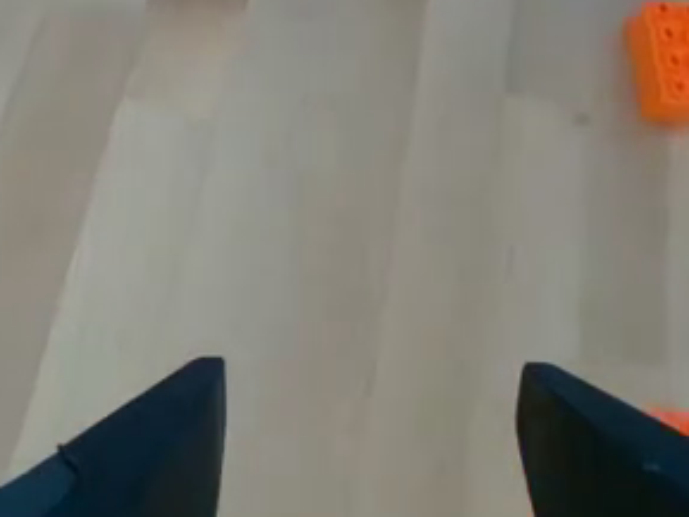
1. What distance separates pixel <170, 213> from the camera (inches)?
13.7 in from the camera.
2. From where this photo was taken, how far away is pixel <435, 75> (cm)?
Maybe 40.6 cm.
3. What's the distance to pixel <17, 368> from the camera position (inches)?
It's 12.2 in away.
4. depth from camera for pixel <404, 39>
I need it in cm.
The depth is 40.9 cm.
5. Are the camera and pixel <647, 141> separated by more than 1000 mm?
no
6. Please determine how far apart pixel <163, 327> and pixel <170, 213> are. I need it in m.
Close to 0.054 m.
